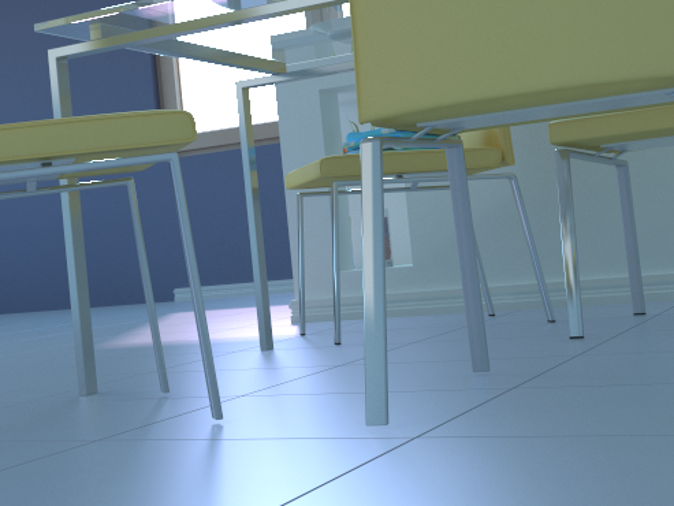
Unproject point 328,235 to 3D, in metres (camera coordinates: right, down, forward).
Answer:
(-0.02, -0.05, 3.27)

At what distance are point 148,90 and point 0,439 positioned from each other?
4.72 m

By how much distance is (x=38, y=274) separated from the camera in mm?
6358

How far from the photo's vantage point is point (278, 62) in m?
2.42

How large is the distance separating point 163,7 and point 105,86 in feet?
14.7

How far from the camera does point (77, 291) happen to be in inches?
74.3

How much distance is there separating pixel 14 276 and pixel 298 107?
358cm

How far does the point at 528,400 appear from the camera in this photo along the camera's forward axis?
1440 mm

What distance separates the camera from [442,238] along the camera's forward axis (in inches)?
124

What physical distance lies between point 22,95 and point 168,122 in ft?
17.0

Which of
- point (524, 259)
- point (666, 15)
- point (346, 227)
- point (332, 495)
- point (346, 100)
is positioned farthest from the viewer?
point (346, 100)

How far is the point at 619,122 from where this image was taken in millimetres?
2088

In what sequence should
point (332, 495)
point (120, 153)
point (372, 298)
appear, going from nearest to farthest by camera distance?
1. point (332, 495)
2. point (372, 298)
3. point (120, 153)

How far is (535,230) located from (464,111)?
1.75 meters

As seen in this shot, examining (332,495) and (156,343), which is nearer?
(332,495)

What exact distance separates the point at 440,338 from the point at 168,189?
3.78 metres

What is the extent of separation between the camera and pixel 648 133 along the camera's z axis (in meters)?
2.10

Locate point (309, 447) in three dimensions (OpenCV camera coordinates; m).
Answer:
(-0.03, 0.19, 1.22)

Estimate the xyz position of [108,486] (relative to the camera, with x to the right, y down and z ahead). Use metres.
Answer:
(-0.21, 0.21, 1.09)

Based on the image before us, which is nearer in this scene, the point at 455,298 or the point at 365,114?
the point at 365,114

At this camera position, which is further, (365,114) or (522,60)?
(365,114)

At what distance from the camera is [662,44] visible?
1.22 metres

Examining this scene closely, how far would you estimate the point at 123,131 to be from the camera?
1.42 m
